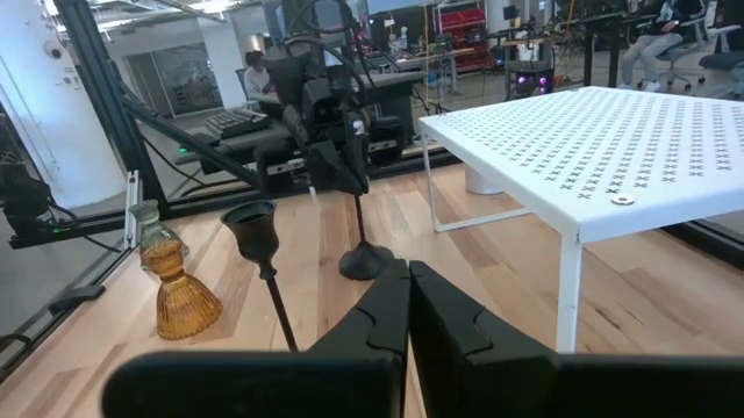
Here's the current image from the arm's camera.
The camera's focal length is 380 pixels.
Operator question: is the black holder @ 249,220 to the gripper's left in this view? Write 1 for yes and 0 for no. 1
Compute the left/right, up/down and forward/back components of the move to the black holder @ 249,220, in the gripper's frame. left: 0.081 m / down: 0.023 m / forward: 0.103 m
